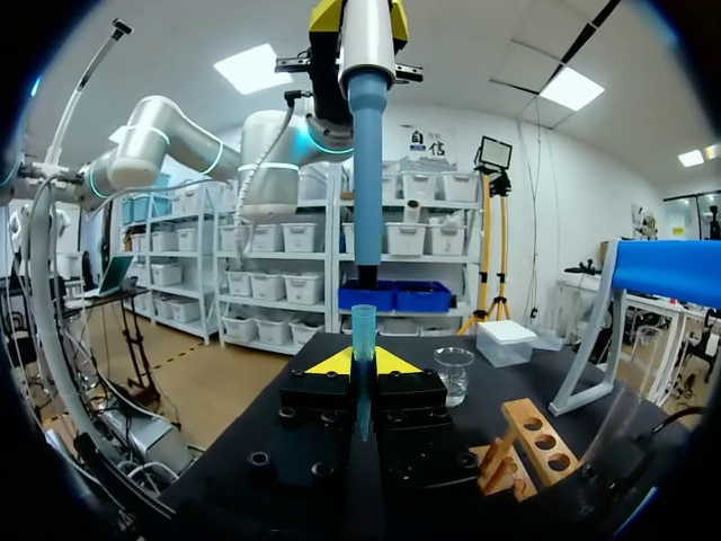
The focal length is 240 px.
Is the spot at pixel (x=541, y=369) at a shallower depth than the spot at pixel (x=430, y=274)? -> Yes.
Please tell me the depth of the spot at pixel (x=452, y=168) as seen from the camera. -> 2.18 metres.
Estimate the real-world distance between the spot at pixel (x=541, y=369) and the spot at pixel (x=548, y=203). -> 2.58 metres.
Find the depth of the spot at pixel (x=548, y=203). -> 2.07 metres.
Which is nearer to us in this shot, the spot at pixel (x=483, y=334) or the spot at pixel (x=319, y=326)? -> The spot at pixel (x=483, y=334).
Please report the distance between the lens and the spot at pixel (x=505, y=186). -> 1.64 metres.
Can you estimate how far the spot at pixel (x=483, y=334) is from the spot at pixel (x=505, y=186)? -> 1.65 metres.
